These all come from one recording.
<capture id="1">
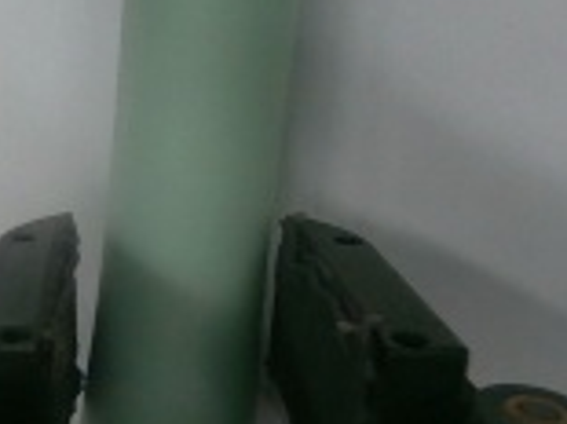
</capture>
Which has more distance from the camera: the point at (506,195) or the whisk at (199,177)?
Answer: point at (506,195)
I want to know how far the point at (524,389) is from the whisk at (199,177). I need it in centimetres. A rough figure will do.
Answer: 4
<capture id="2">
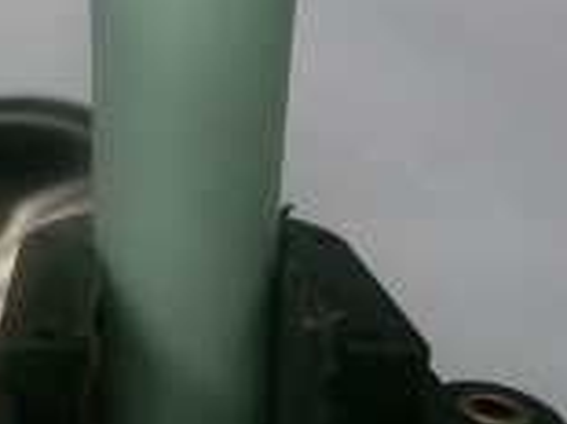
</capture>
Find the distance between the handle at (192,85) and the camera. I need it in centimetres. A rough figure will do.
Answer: 9
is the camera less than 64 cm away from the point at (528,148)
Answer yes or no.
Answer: Yes.
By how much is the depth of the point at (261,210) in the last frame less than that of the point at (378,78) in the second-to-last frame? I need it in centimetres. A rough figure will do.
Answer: 3
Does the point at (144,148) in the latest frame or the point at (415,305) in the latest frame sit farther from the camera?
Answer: point at (415,305) in the latest frame
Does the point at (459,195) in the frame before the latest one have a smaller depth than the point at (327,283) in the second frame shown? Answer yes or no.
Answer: No.
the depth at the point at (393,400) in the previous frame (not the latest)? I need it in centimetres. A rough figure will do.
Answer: 7
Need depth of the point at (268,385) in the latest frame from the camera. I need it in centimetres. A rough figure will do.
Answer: 10
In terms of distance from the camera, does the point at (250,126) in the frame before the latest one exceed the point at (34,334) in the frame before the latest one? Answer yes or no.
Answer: Yes.
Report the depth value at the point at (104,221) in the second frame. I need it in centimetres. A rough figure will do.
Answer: 9
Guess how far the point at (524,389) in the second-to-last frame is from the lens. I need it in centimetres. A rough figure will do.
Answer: 8
